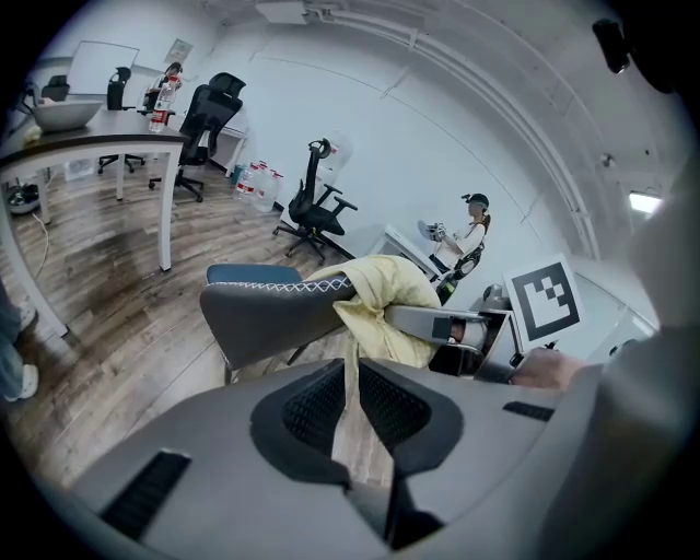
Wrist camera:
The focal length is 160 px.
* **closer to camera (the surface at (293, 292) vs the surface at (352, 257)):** the surface at (293, 292)
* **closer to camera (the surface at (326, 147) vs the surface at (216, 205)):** the surface at (326, 147)
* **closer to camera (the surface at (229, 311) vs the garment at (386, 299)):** the garment at (386, 299)
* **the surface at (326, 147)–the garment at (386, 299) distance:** 1.5 meters
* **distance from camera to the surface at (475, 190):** 1.6 meters
